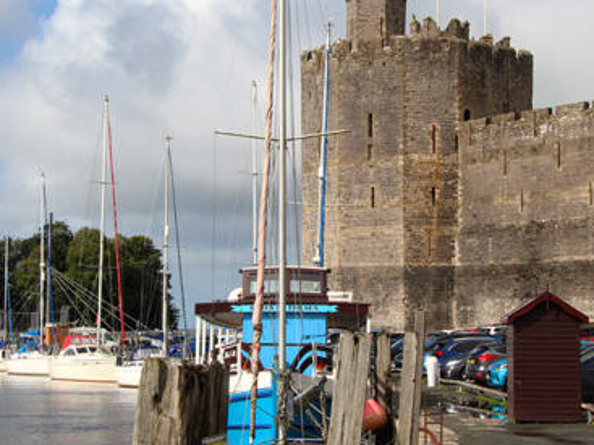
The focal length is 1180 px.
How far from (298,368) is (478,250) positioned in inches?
1170

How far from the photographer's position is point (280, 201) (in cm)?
1845

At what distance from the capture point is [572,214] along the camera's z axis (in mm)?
47505

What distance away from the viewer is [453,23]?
5220cm

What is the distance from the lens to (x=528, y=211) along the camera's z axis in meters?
49.3

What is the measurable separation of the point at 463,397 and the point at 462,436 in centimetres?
822

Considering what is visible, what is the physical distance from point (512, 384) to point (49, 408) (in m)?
21.7

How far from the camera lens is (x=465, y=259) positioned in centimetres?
5213

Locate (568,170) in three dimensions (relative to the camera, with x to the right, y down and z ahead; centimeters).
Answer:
(1087, -207, 4750)

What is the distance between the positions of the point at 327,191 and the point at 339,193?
27.8 inches

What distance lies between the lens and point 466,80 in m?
52.4

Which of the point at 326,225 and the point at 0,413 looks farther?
the point at 326,225

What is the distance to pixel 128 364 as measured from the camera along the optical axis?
47.5 m

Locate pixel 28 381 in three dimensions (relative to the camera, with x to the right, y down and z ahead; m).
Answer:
(-12.28, 7.25, 54.05)

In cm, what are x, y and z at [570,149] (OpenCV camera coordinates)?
(1092, -291, 4743)

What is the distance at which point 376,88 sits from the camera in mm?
52266

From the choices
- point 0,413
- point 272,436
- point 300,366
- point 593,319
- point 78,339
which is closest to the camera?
point 272,436

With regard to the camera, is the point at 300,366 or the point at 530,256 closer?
the point at 300,366

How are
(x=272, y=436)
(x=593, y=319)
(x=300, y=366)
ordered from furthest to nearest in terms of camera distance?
(x=593, y=319) > (x=300, y=366) > (x=272, y=436)

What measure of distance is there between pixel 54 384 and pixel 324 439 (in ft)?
125

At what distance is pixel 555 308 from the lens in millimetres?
18132

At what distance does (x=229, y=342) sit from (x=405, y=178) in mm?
22745

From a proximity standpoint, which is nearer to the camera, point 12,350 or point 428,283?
point 428,283
